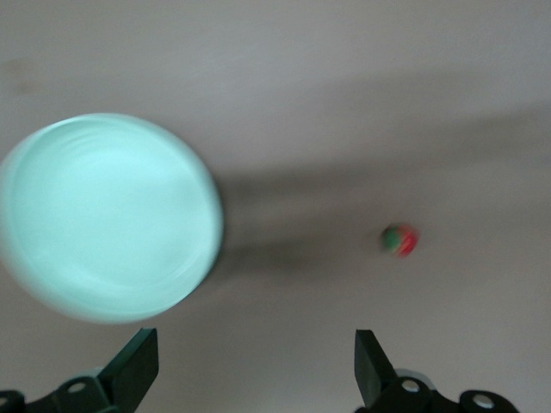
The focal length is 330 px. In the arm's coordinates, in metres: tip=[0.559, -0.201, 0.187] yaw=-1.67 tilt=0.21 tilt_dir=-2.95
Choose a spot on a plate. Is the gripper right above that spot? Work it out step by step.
Plate: at (103, 220)
Where the gripper would land: (256, 219)
Gap right in the picture ≈ -0.153 m
Gap up in the picture ≈ 0.006 m
Picture right, in the arm's axes = (cos(yaw), sin(yaw)) = (cos(-1.67), sin(-1.67)) = (-0.099, -0.995)
Picture up, in the arm's axes = (-sin(yaw), cos(yaw)) = (0.995, -0.099)
Move = gap right * picture right + gap up * picture up = -0.153 * (-0.099, -0.995) + 0.006 * (0.995, -0.099) = (0.021, 0.152) m
Goal = tip + move = (0.559, -0.201) + (0.021, 0.152) = (0.580, -0.049) m
Distance to move = sqrt(0.021^2 + 0.152^2) = 0.153 m
Lined up (within 0.02 m)? 0.153 >= 0.02, so no
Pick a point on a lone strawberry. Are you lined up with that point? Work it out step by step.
Lone strawberry: at (399, 241)
Where the gripper would land: (256, 219)
Gap right in the picture ≈ 0.152 m
Gap up in the picture ≈ -0.029 m
Picture right, in the arm's axes = (cos(yaw), sin(yaw)) = (cos(-1.67), sin(-1.67)) = (-0.099, -0.995)
Picture up, in the arm's axes = (-sin(yaw), cos(yaw)) = (0.995, -0.099)
Move = gap right * picture right + gap up * picture up = 0.152 * (-0.099, -0.995) + (-0.029) * (0.995, -0.099) = (-0.044, -0.148) m
Goal = tip + move = (0.559, -0.201) + (-0.044, -0.148) = (0.515, -0.349) m
Distance to move = sqrt((-0.044)^2 + (-0.148)^2) = 0.154 m
Lined up (within 0.02 m)? 0.154 >= 0.02, so no
